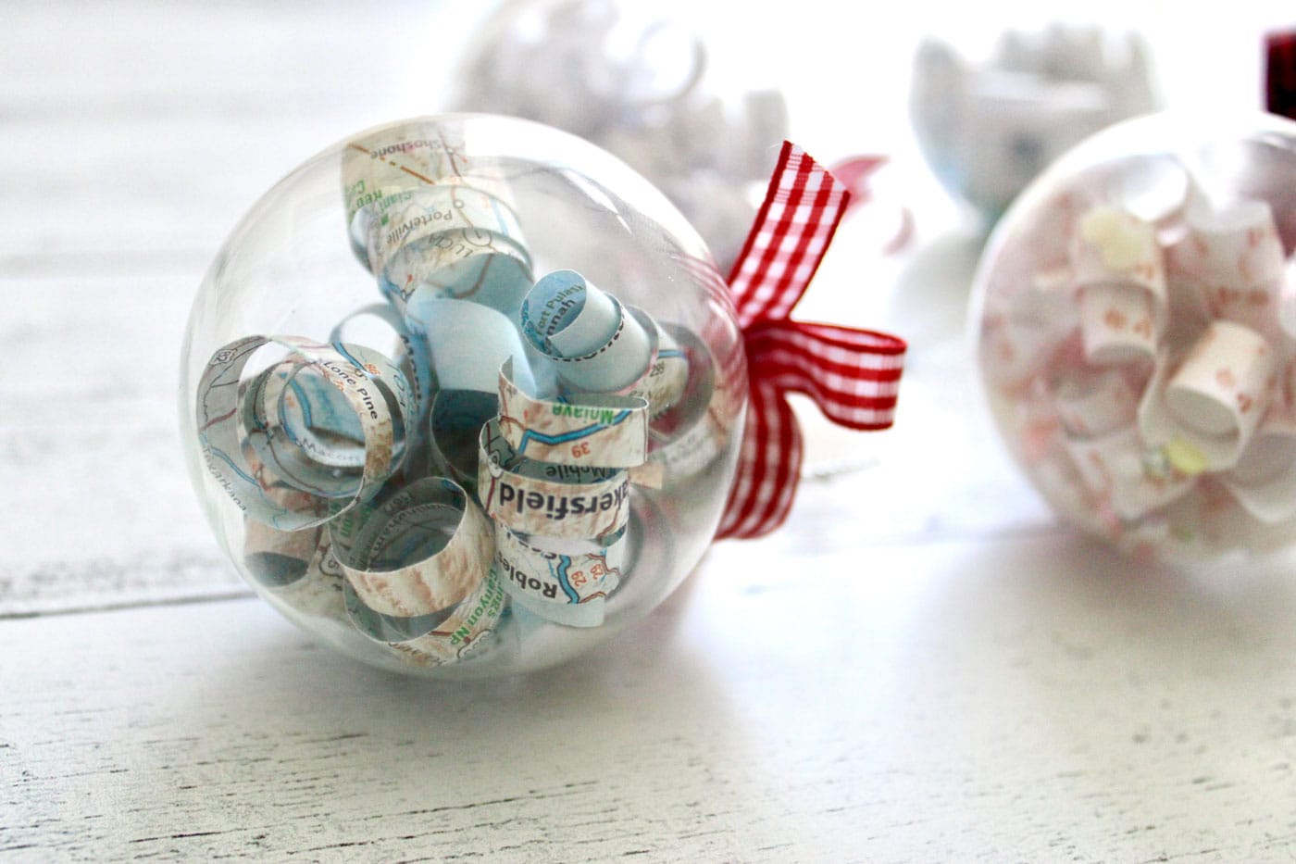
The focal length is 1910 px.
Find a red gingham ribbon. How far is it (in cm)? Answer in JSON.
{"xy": [797, 344], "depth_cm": 29.6}
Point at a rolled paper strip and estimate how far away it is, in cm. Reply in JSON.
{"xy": [268, 435], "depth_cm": 26.3}
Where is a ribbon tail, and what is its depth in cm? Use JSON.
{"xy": [787, 238], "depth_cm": 29.2}
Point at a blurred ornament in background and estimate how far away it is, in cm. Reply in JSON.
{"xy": [1021, 104], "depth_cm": 41.8}
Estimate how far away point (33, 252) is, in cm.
42.5
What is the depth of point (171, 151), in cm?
50.9
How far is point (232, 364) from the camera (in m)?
0.258
